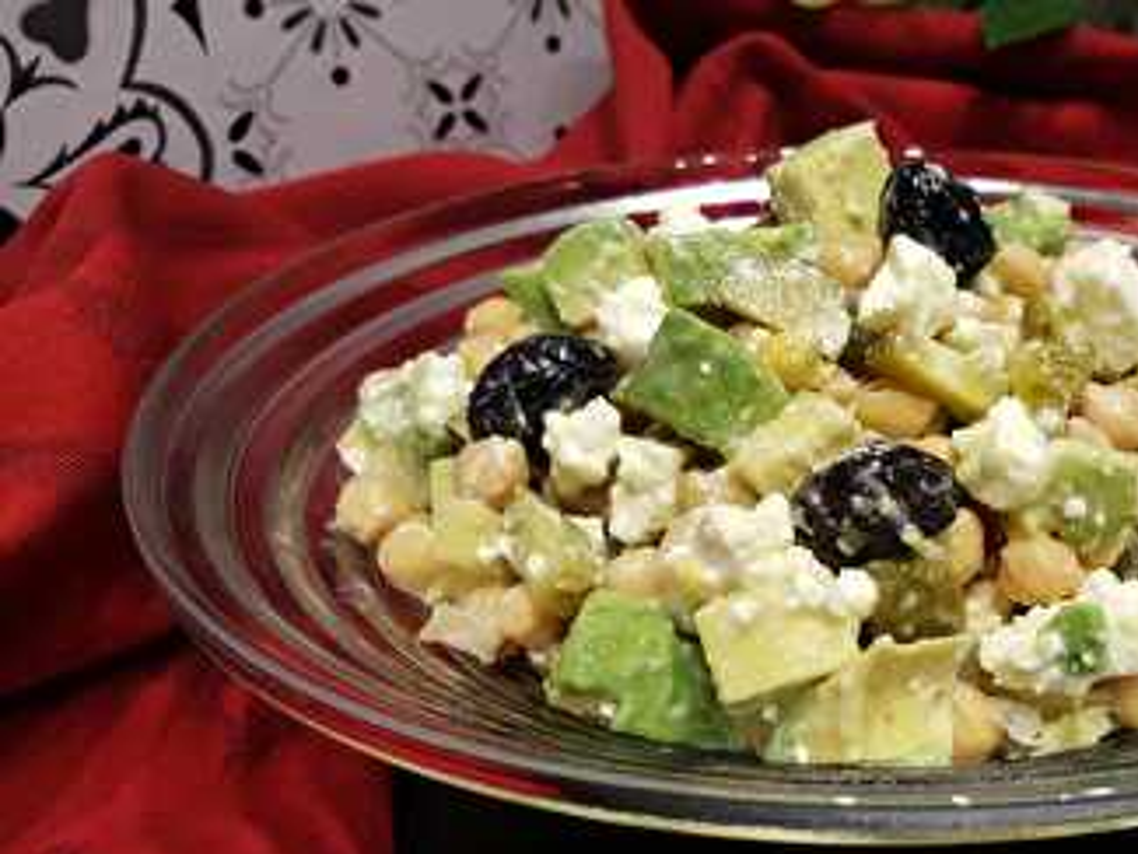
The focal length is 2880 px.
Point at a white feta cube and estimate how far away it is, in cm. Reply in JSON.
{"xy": [1122, 638], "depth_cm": 41.7}
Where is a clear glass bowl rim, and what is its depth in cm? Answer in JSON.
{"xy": [849, 824], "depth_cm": 38.1}
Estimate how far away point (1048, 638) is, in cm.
41.5
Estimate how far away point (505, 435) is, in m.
0.45
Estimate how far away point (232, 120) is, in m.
0.59
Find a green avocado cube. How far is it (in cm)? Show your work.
Position in the image: (877, 708)
Edge pixels: (765, 754), (971, 645)
Size in pixels = sqrt((971 - 765)^2 + (754 - 645)^2) = 233 px
Actual size: about 3.3 cm
Distance = focal length * actual size / size in pixels = 2880 * 3.3 / 233 = 40.8 cm
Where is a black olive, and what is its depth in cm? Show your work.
Position in the image: (873, 505)
Edge pixels: (796, 526), (954, 481)
Size in pixels = sqrt((954 - 796)^2 + (526 - 481)^2) = 164 px
Actual size: about 2.4 cm
Distance = focal length * actual size / size in pixels = 2880 * 2.4 / 164 = 42.1 cm
